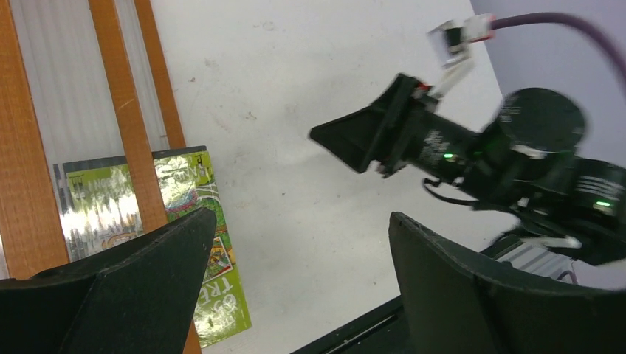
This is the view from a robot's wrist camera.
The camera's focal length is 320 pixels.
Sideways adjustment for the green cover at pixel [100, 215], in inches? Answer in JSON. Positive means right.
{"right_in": -7.6}

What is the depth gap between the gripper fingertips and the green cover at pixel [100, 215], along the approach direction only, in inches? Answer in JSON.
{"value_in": 3.1}

